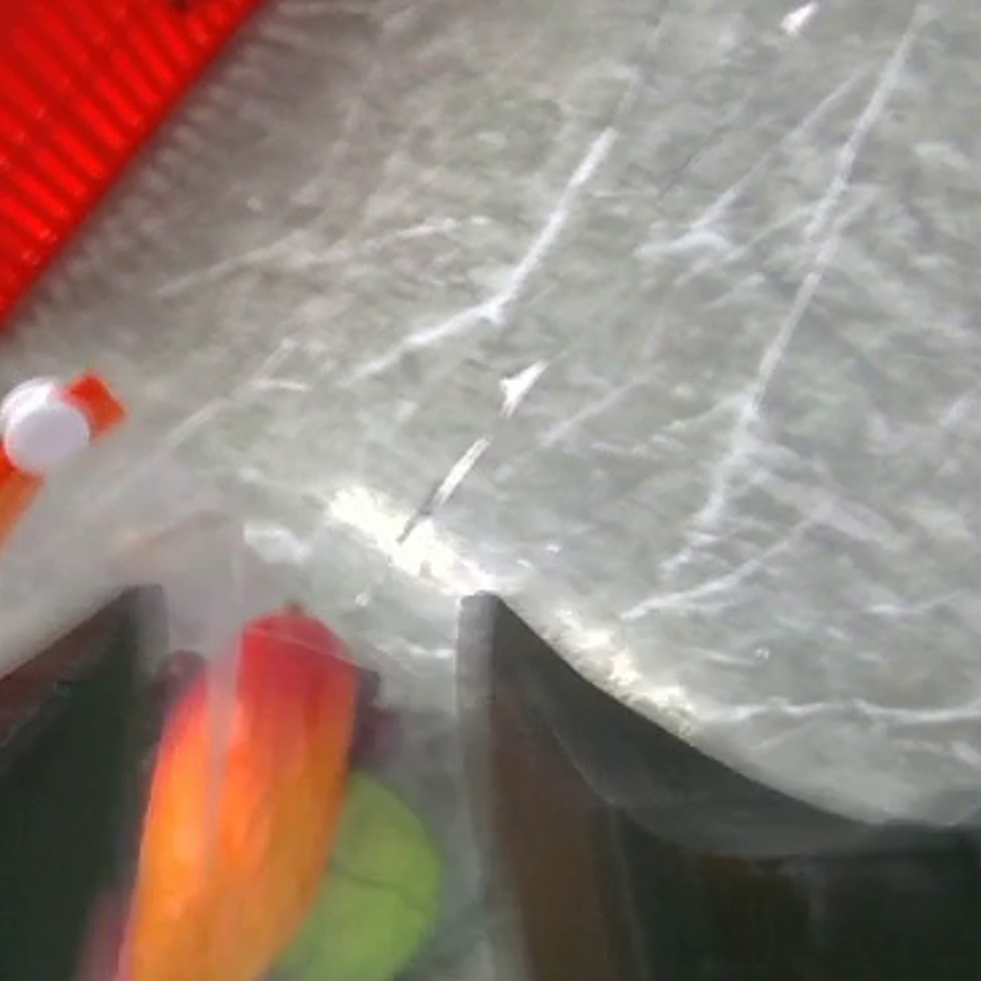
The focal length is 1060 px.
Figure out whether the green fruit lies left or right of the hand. right
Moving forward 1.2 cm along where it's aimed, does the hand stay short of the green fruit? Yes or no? yes
